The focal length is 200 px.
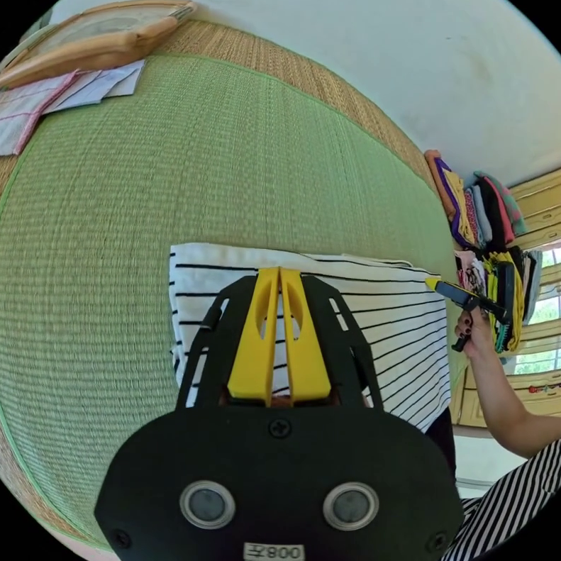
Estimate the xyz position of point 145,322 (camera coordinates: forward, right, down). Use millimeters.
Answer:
(149, -118, 36)

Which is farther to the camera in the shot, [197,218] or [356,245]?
[356,245]

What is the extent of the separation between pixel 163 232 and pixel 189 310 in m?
0.078

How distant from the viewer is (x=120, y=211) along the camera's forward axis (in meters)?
0.148

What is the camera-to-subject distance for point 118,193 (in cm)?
14.8

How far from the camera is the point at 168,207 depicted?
0.173 m

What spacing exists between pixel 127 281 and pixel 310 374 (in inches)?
6.63

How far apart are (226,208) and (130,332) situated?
0.156 meters

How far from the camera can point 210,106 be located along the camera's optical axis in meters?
0.211

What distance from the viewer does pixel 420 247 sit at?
1.486 feet

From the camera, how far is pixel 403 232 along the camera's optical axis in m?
0.410

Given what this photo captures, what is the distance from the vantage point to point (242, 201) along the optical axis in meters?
0.216

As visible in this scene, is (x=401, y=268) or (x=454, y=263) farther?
(x=454, y=263)

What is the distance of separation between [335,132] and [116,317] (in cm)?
47.8

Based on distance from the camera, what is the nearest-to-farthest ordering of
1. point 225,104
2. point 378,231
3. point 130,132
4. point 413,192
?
point 130,132 → point 225,104 → point 378,231 → point 413,192

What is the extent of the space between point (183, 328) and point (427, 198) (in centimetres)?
85.1

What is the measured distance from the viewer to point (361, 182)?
35.0 centimetres

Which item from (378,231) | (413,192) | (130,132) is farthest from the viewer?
(413,192)

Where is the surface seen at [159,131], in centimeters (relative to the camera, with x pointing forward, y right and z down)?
(17.2, -14.5, -17.7)

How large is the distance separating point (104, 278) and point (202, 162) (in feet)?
0.526

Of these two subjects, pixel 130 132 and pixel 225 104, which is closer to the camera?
pixel 130 132

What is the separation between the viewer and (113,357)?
0.129 metres

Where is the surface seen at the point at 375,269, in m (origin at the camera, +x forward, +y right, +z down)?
(0.305, 0.154, -0.018)
